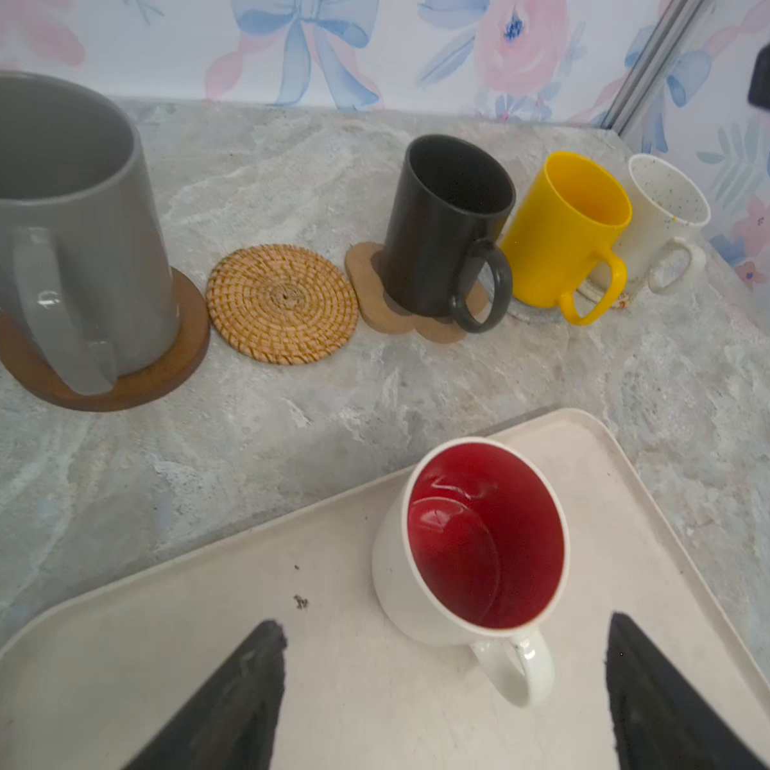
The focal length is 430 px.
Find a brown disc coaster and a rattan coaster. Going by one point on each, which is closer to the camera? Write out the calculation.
Brown disc coaster: pixel (142, 386), depth ≈ 25.5 cm
Rattan coaster: pixel (283, 303), depth ≈ 32.2 cm
Depths: 25.5 < 32.2
Closer: brown disc coaster
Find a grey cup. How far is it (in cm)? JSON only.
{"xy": [18, 153], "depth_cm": 20.1}
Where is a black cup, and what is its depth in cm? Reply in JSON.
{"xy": [475, 196], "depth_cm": 34.0}
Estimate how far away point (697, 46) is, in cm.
60.5
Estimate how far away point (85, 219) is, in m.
0.174
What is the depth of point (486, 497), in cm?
25.8
